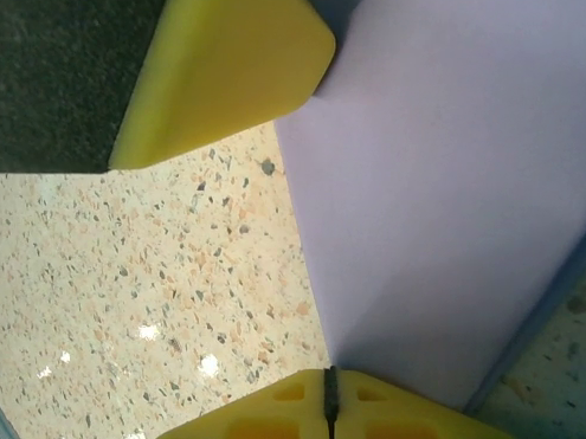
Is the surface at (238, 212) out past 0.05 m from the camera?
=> yes
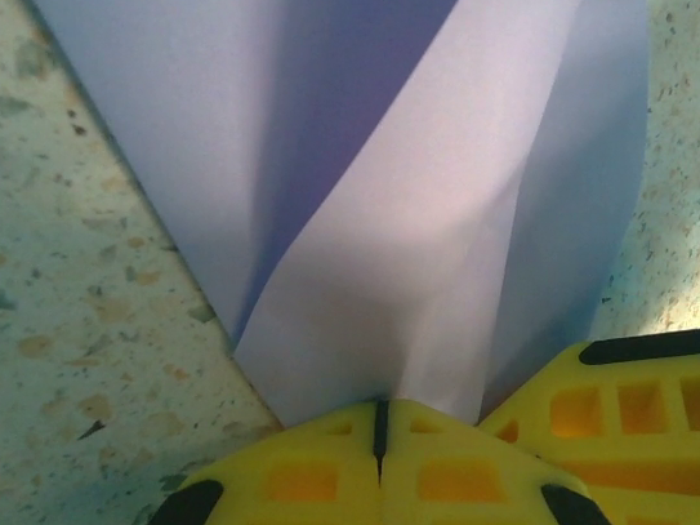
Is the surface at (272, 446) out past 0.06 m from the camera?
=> yes
